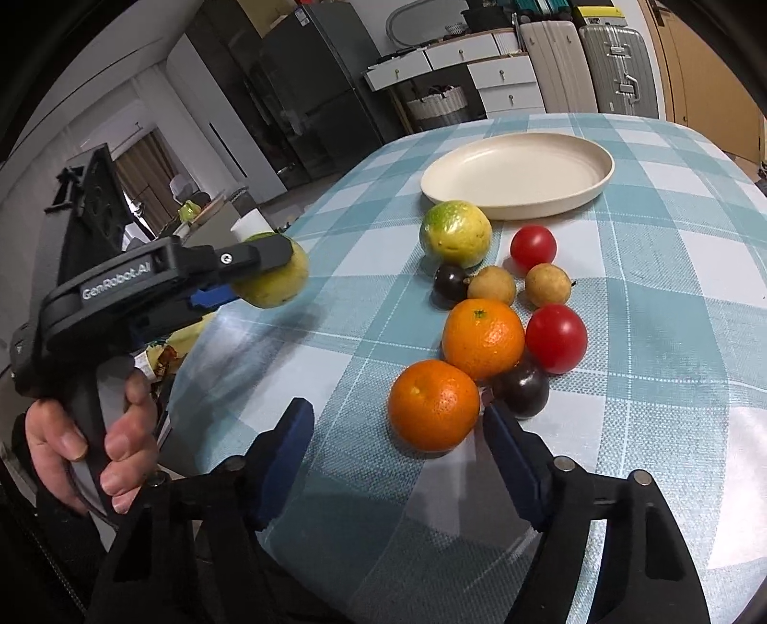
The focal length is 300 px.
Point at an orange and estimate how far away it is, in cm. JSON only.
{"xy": [434, 406], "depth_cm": 10.7}
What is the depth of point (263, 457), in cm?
7.4
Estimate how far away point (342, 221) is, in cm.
34.4
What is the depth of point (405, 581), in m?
0.09
